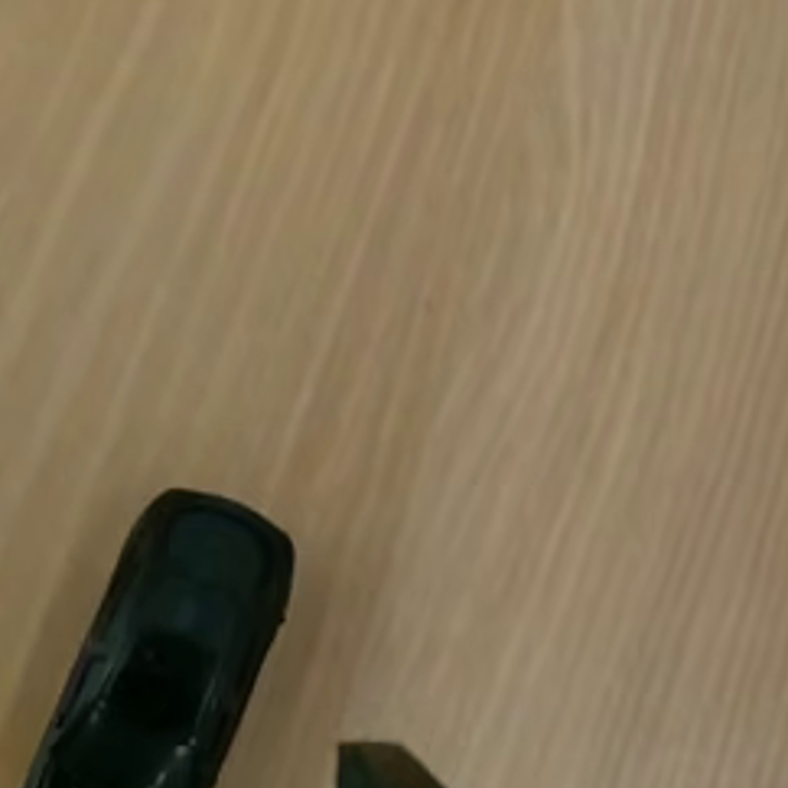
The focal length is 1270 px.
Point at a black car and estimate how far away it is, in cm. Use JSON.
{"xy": [131, 757], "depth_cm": 19.1}
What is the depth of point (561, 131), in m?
0.244
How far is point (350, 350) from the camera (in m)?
0.228
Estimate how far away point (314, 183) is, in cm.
23.5
